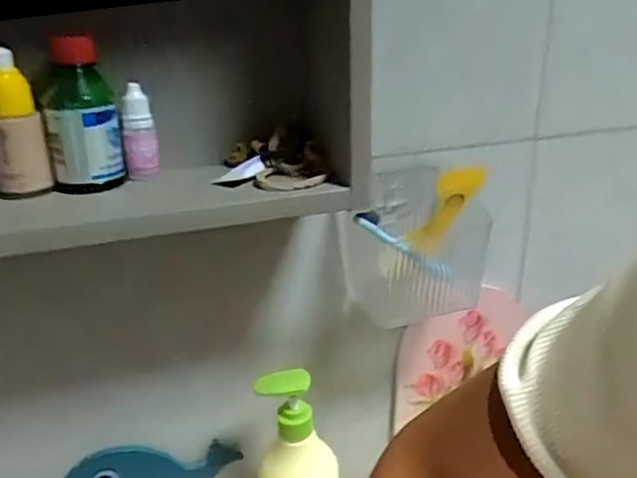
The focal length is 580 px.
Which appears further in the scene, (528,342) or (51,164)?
(51,164)

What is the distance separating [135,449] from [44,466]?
9.3cm

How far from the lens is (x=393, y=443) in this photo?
1.227 ft

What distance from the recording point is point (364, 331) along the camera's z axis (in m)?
0.577

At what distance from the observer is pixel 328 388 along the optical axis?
0.605m

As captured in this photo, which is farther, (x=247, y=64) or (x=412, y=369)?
(x=412, y=369)

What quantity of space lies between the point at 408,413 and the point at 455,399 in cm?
29.2

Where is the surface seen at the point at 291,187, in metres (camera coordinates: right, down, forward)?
(-0.017, -0.033, 0.381)

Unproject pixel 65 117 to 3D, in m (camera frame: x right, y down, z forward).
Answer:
(-0.159, -0.076, 0.364)

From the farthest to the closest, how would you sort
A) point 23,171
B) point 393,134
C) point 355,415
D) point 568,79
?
1. point 355,415
2. point 568,79
3. point 393,134
4. point 23,171

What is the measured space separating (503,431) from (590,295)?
0.276 ft

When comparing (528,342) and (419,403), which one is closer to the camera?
(528,342)

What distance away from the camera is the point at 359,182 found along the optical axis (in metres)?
0.385

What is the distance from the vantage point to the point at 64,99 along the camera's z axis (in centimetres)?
39.4

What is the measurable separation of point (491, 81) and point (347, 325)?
26.8 cm

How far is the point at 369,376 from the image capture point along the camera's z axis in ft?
1.996

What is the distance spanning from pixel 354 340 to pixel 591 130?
1.055 ft

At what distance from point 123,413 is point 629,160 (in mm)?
574

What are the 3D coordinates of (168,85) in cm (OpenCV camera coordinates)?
(-11.1, -11.3, 43.1)

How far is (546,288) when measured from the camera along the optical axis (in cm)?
64.4

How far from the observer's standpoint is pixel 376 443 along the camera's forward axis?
2.093ft

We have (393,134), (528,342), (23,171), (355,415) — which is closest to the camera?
(528,342)

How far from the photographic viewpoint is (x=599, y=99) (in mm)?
581
